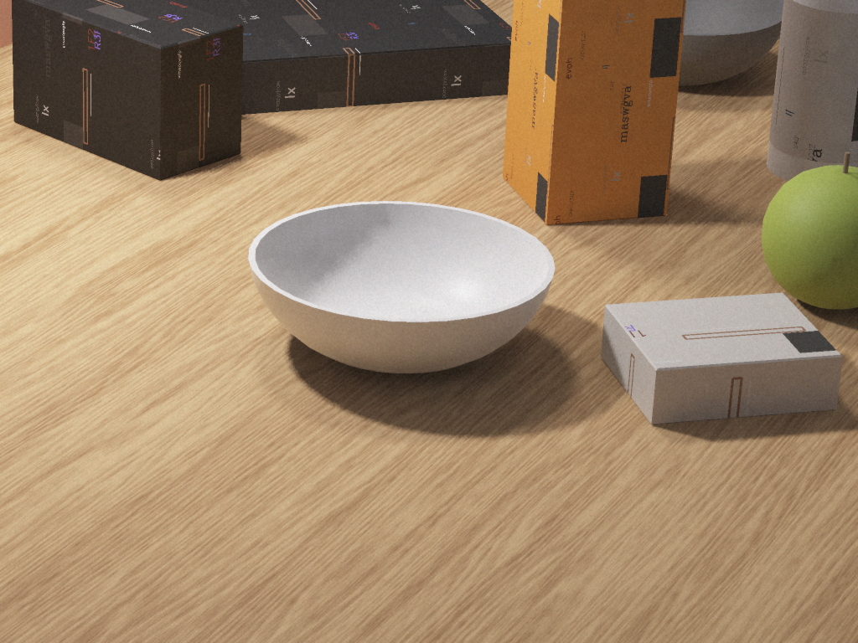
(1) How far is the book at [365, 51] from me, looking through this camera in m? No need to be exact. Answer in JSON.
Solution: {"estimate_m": 1.5}
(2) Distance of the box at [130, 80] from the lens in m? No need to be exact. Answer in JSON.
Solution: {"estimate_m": 1.4}
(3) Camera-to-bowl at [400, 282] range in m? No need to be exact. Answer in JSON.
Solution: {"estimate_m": 1.3}
